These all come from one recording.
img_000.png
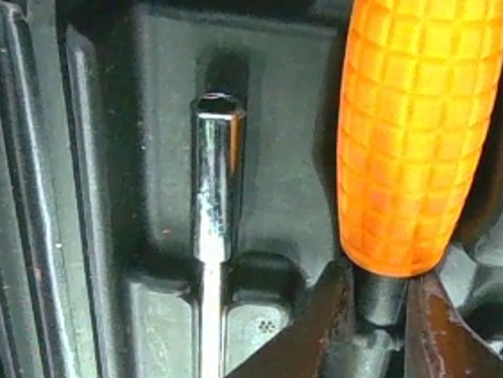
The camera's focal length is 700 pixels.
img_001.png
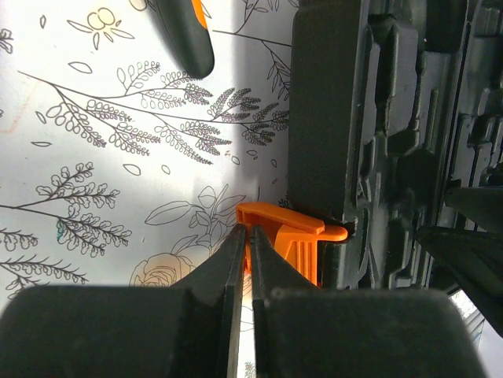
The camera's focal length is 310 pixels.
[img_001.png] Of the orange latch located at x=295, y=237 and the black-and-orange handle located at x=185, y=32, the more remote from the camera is the orange latch.
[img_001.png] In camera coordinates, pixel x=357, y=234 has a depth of 139mm.
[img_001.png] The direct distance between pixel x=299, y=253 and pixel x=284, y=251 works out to 6mm.
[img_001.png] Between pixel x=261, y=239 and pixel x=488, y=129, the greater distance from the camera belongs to pixel x=488, y=129.
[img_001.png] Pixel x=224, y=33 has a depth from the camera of 126mm.
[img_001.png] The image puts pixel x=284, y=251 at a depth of 127mm.
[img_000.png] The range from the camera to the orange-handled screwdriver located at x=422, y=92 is 103mm.
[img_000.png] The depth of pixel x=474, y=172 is 123mm.
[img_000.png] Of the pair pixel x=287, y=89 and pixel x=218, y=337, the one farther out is pixel x=218, y=337.
